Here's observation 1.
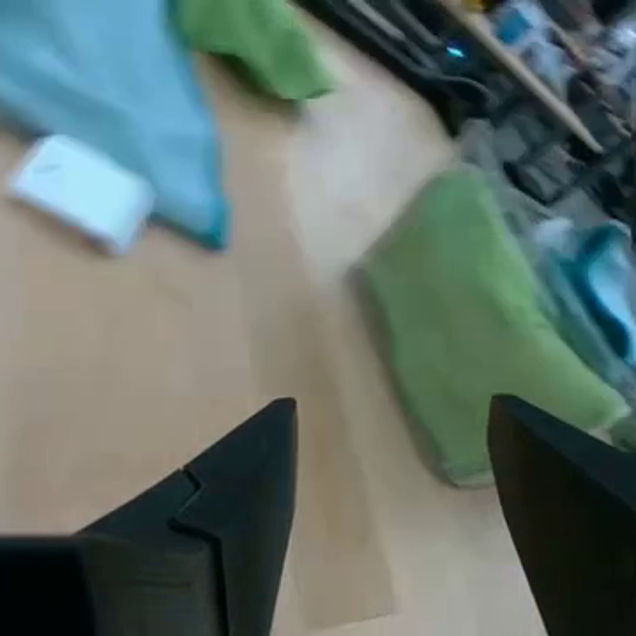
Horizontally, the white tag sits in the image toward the left.
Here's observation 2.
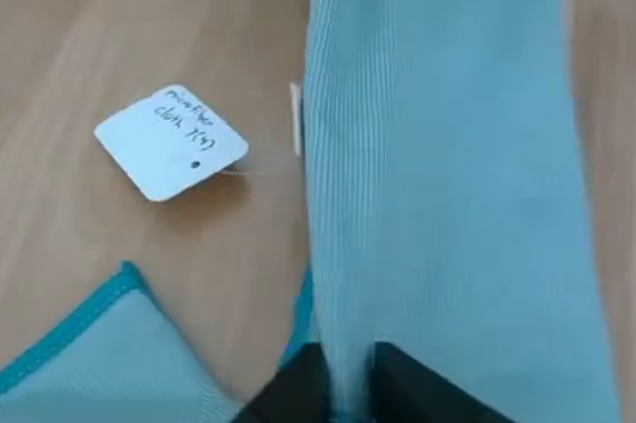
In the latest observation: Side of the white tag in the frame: left.
